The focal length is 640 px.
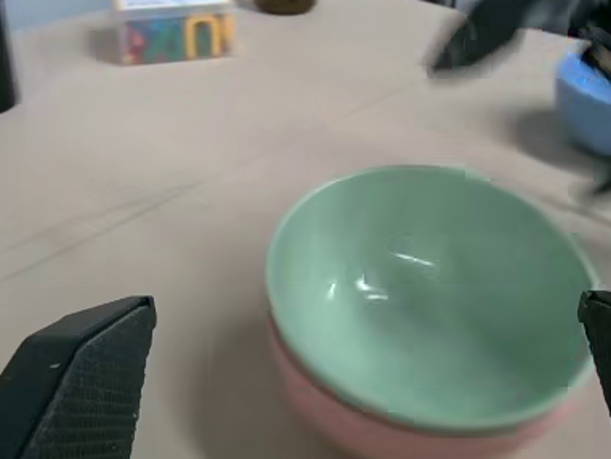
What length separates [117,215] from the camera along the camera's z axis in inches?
16.37

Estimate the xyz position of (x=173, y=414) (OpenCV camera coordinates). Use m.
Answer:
(-0.058, 0.082, 0.276)

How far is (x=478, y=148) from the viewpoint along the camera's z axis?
1.633 feet

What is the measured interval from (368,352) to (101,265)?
0.563ft

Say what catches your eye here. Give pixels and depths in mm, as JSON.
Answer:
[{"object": "pink bowl", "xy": [416, 438], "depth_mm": 204}]

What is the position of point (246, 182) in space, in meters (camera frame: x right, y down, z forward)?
(-0.041, -0.033, 0.451)

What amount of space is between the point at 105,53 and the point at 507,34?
1.681 feet

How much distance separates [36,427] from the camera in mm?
62

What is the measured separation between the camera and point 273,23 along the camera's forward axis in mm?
771

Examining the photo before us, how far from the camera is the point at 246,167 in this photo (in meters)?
0.470

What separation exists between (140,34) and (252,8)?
22.9 centimetres

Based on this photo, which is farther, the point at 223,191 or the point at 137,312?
the point at 223,191

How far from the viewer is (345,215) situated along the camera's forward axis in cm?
29.5

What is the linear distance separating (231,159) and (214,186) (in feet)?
0.141

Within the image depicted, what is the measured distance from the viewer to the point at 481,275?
29.5cm

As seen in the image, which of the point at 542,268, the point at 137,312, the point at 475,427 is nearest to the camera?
the point at 137,312

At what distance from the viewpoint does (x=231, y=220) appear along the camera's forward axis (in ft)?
1.340

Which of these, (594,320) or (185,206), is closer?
(594,320)
